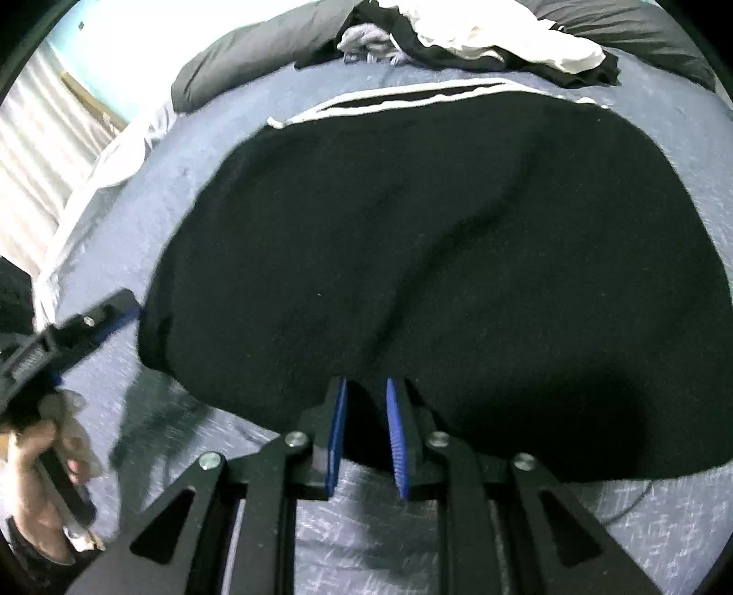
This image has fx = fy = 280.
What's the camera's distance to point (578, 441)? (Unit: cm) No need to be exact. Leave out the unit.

8

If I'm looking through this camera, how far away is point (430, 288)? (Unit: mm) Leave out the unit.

125

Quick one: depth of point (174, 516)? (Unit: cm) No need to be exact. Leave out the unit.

5

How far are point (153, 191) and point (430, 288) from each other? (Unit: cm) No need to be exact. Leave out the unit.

60

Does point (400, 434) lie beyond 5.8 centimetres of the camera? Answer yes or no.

Yes

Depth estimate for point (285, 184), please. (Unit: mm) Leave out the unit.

187

